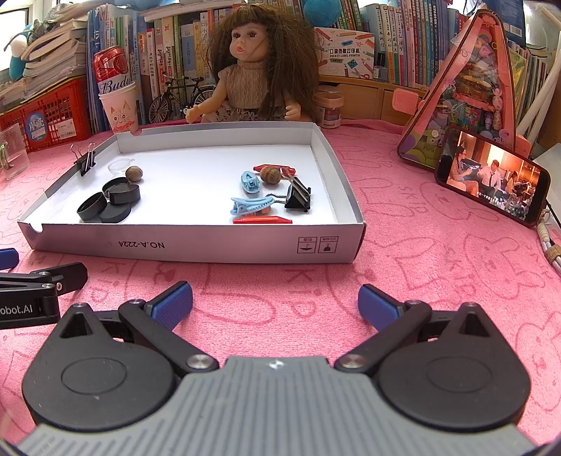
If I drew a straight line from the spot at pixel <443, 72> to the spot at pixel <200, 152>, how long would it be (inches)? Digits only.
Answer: 13.4
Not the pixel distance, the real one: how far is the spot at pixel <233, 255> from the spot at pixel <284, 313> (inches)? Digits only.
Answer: 2.0
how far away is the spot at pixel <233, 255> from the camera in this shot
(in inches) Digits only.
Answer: 6.8
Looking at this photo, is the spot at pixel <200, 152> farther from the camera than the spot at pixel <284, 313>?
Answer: Yes
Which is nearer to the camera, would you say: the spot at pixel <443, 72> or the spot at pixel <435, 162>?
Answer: spot at pixel <443, 72>
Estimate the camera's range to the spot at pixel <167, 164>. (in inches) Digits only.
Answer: 12.0
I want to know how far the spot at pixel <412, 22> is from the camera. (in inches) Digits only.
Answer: 14.3
